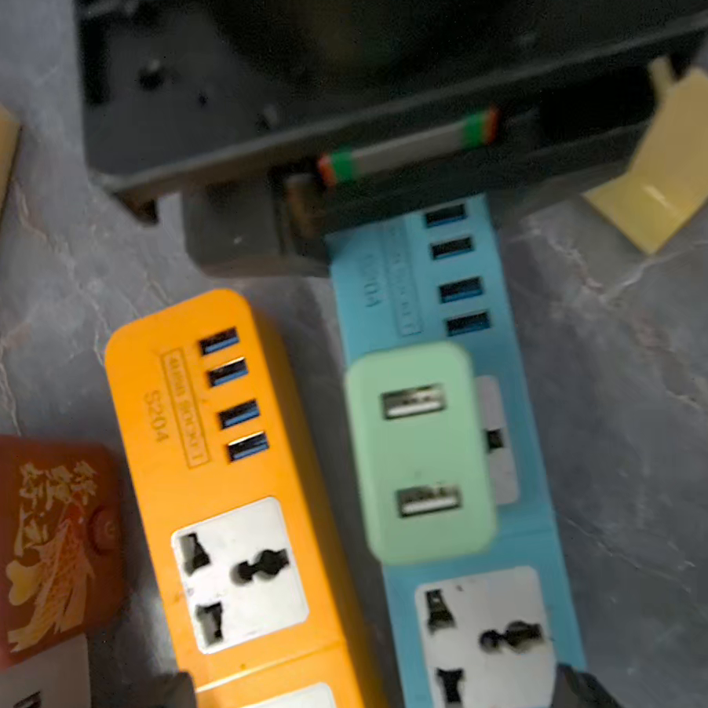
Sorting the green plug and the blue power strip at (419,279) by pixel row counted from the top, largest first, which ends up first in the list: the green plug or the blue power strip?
The green plug.
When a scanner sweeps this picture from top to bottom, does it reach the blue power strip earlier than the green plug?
Yes.
